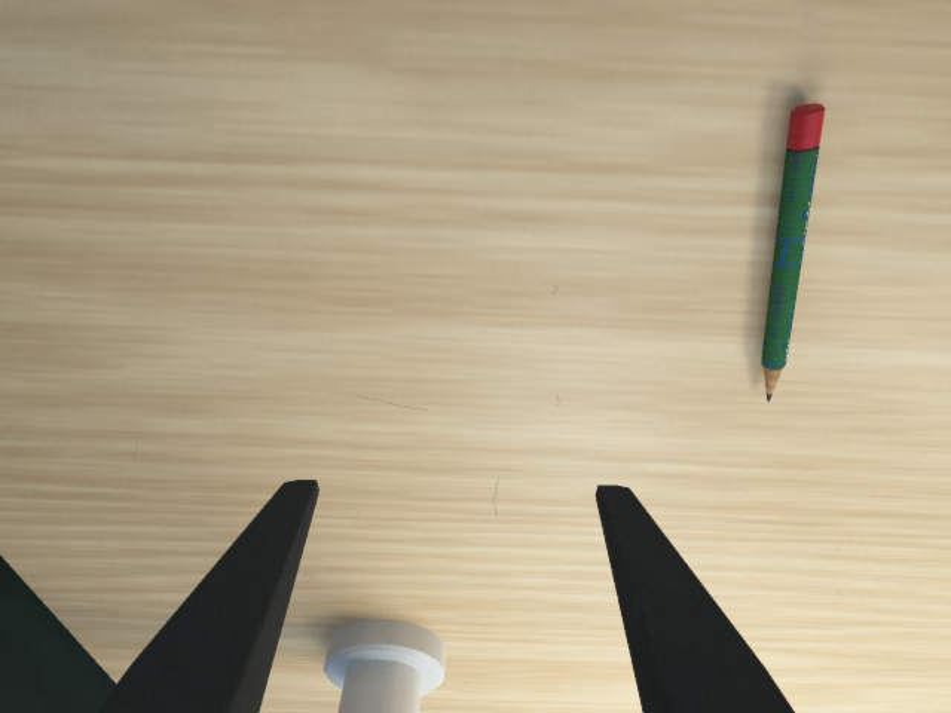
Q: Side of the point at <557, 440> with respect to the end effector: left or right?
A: Should be right.
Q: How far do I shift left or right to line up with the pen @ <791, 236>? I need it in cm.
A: Estimate: 11.9 centimetres to the right.
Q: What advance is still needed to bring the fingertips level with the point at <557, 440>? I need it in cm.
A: 9.2 centimetres more.
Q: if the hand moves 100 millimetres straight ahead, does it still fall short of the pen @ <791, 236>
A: No.
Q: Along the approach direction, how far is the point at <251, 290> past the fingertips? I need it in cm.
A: 9.6 centimetres.
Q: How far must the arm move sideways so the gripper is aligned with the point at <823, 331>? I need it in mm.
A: Best guess: 155 millimetres to the right.
